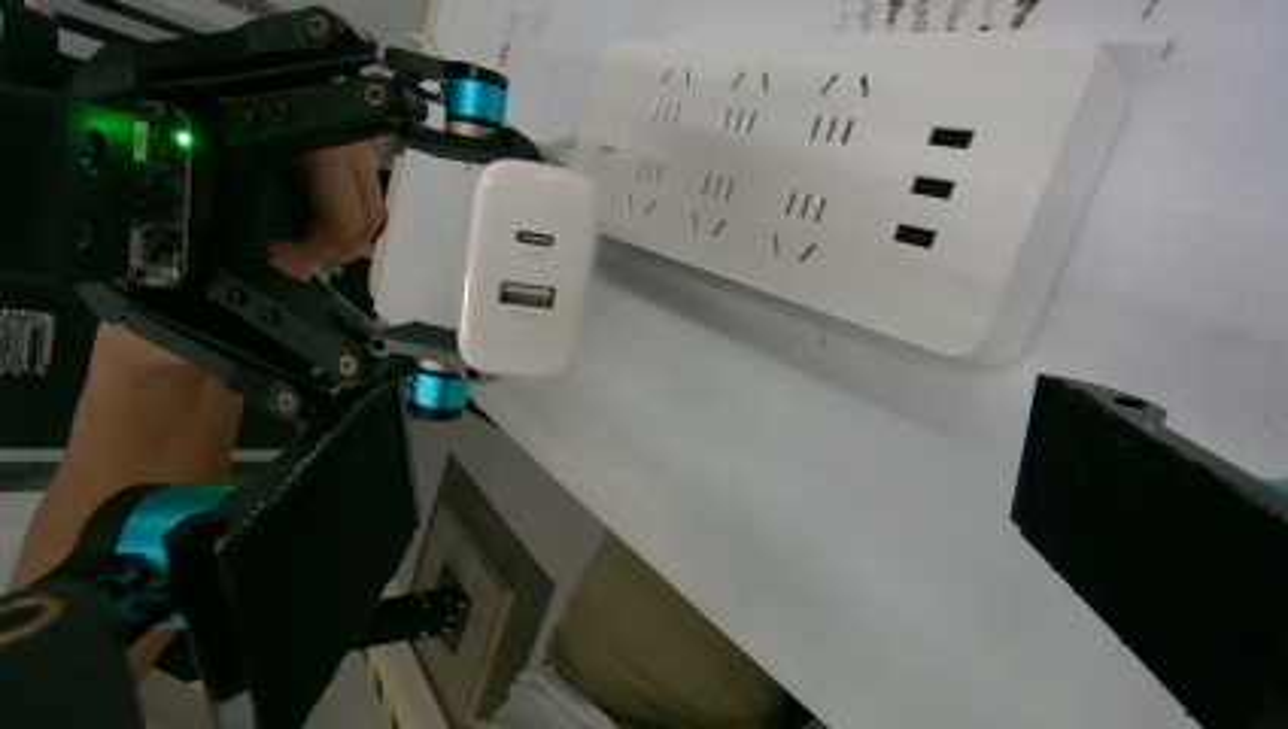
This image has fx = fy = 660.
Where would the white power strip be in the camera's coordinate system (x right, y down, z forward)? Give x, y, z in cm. 6.5, -5.9, 20.4
